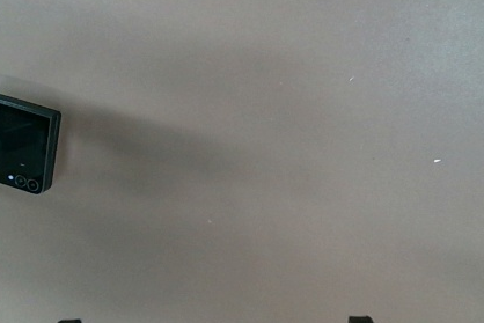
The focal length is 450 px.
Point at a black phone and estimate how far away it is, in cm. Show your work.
Pixel: (20, 129)
Endpoints: (10, 187), (23, 101)
Size in the image = sqrt((23 - 10)**2 + (187 - 101)**2) = 87 px
Physical size ~ 8.6 cm
Depth = focal length * physical size / size in the image = 450 * 8.6 / 87 = 44.5 cm
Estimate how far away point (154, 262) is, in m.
0.442
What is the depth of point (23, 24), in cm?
40.5
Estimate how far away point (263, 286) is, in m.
0.428
